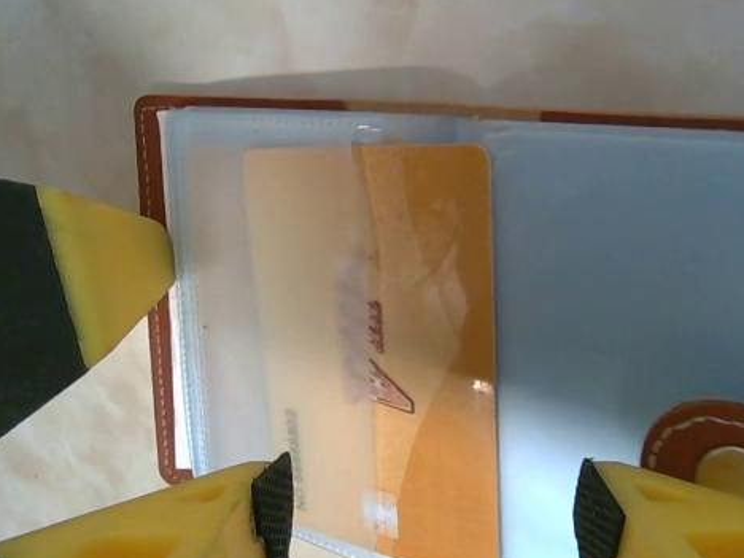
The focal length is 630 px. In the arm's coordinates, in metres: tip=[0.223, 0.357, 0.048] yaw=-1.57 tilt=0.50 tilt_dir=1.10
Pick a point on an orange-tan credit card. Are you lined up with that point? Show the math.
Orange-tan credit card: pixel (412, 345)
Where the gripper would land: (491, 419)
Offset right in the picture ≈ -0.016 m
Offset up in the picture ≈ 0.012 m
Picture right, in the arm's axes = (cos(yaw), sin(yaw)) = (cos(-1.57), sin(-1.57)) = (0.001, -1.000)
Picture up, in the arm's axes = (-sin(yaw), cos(yaw)) = (1.000, 0.001)
Move = offset right * picture right + offset up * picture up = -0.016 * (0.001, -1.000) + 0.012 * (1.000, 0.001) = (0.012, 0.016) m
Target = tip + move = (0.223, 0.357) + (0.012, 0.016) = (0.235, 0.373) m
Distance to move = sqrt(0.012^2 + 0.016^2) = 0.02000 m
Lined up (within 0.02 m)? 0.02000 >= 0.02, so no
